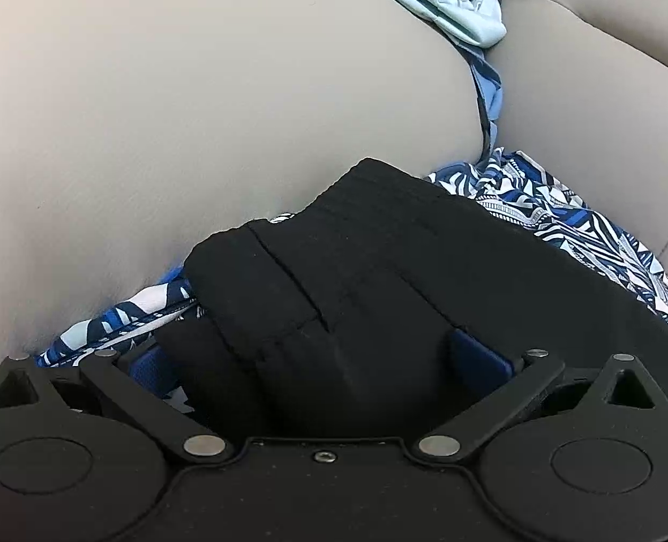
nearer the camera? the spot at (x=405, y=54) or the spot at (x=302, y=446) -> spot at (x=302, y=446)
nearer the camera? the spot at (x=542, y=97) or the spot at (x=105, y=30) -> spot at (x=105, y=30)
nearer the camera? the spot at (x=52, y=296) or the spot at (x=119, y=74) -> spot at (x=52, y=296)
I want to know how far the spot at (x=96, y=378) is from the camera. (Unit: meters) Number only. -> 0.078
